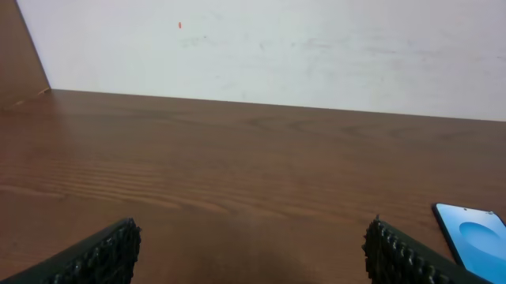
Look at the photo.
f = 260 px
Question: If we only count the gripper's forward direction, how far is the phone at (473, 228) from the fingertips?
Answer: 160 millimetres

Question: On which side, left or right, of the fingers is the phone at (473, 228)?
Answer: right

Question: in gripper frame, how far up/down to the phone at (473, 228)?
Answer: down 156 millimetres

